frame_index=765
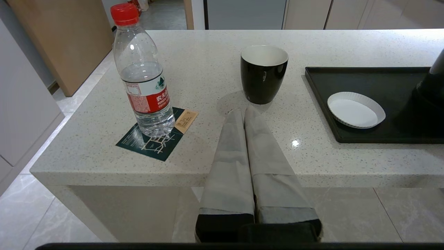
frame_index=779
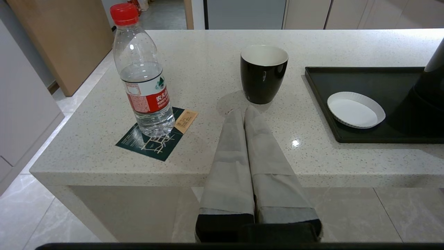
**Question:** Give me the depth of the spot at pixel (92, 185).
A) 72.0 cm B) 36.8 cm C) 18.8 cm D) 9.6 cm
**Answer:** B

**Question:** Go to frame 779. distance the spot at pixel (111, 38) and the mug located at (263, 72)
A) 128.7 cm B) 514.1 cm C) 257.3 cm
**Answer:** C

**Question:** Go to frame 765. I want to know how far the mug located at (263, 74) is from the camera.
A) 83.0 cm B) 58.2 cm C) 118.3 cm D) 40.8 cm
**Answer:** D

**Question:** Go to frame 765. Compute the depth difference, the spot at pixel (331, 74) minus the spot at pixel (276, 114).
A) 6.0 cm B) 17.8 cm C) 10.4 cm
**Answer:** C

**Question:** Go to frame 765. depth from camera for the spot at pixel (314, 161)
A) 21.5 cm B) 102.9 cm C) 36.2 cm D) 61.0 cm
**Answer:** C

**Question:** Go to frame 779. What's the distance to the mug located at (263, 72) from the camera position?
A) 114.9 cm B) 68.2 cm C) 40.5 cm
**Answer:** C

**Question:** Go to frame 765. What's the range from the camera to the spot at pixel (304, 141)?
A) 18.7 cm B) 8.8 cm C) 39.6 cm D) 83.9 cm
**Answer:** C

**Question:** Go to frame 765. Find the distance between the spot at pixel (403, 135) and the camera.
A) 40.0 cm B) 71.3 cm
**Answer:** A

